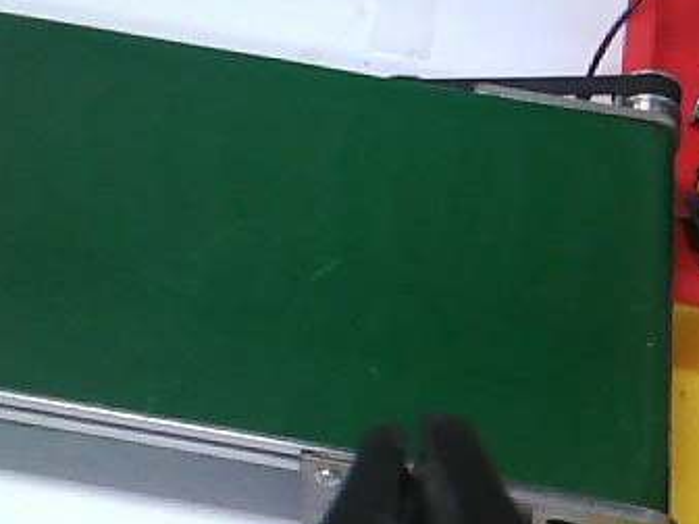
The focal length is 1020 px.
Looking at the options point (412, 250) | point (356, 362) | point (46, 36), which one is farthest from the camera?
point (46, 36)

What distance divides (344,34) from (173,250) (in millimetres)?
189

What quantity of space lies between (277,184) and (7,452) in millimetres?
135

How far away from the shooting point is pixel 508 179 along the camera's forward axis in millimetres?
359

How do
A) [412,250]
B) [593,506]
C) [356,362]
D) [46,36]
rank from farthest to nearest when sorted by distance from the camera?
[46,36] → [412,250] → [356,362] → [593,506]

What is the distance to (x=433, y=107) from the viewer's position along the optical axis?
1.229 ft

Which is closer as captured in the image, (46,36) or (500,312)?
(500,312)

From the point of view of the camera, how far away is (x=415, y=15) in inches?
19.52

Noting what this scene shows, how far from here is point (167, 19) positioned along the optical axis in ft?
1.605

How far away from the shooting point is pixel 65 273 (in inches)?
13.21

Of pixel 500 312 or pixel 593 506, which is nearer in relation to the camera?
pixel 593 506

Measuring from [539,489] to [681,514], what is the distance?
0.307 feet

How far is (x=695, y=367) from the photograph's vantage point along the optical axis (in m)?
0.394

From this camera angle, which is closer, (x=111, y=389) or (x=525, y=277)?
(x=111, y=389)

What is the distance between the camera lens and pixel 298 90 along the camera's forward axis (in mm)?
377

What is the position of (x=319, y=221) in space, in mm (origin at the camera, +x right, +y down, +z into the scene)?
(-10, -14, 348)

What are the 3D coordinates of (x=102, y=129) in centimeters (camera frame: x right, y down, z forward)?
(-8.7, -4.7, 36.6)

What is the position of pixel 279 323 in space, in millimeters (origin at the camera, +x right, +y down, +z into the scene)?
(-22, 19, 327)

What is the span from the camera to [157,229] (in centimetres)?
34.5

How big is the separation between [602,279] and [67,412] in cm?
17.4

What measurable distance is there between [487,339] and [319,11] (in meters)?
0.232

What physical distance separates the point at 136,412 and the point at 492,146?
0.503ft

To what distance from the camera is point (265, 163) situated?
1.181 ft
